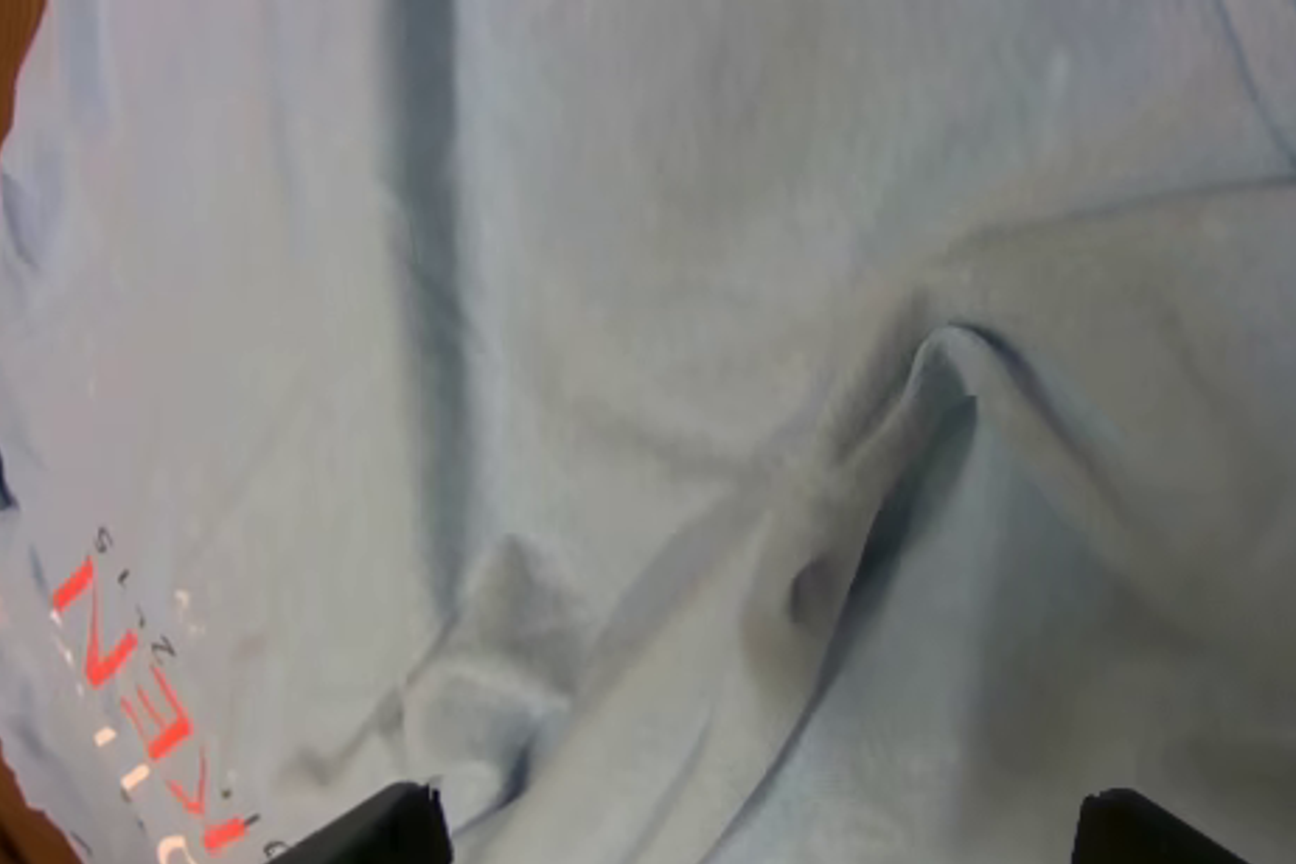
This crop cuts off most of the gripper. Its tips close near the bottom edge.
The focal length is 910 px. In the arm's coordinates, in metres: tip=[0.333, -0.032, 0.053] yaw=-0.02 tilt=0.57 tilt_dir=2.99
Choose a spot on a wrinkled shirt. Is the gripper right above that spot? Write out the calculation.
Wrinkled shirt: pixel (991, 419)
Going straight down, the gripper lands at: (974, 603)
Error right in the picture: about 0.000 m
Error up in the picture: about 0.030 m
Picture right, in the arm's axes = (cos(yaw), sin(yaw)) = (cos(-0.02), sin(-0.02)) = (1.000, -0.020)
Picture up, in the arm's axes = (-sin(yaw), cos(yaw)) = (0.020, 1.000)
Move = error right * picture right + error up * picture up = 0.000 * (1.000, -0.020) + 0.030 * (0.020, 1.000) = (0.001, 0.030) m
New position = tip + move = (0.333, -0.032) + (0.001, 0.030) = (0.334, -0.002) m
Distance to move = sqrt(0.001^2 + 0.030^2) = 0.030 m
Lined up (within 0.02 m)? 0.030 >= 0.02, so no
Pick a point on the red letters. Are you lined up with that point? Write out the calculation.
Red letters: pixel (152, 722)
Going straight down, the gripper lands at: (974, 603)
Error right in the picture: about -0.345 m
Error up in the picture: about -0.154 m
Picture right, in the arm's axes = (cos(yaw), sin(yaw)) = (cos(-0.02), sin(-0.02)) = (1.000, -0.020)
Picture up, in the arm's axes = (-sin(yaw), cos(yaw)) = (0.020, 1.000)
Move = error right * picture right + error up * picture up = -0.345 * (1.000, -0.020) + (-0.154) * (0.020, 1.000) = (-0.348, -0.147) m
New position = tip + move = (0.333, -0.032) + (-0.348, -0.147) = (-0.015, -0.179) m
Distance to move = sqrt((-0.348)^2 + (-0.147)^2) = 0.378 m
Lined up (within 0.02 m)? 0.378 >= 0.02, so no
